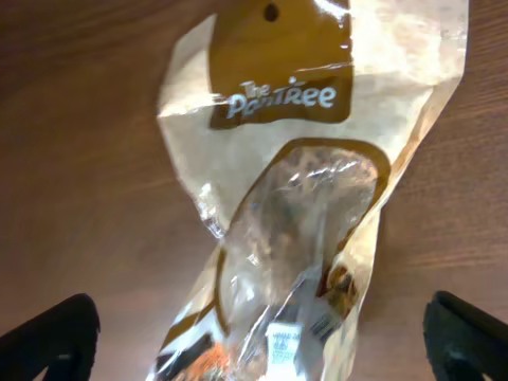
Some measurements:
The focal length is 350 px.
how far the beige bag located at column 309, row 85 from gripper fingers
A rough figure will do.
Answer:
My estimate: 10 centimeters.
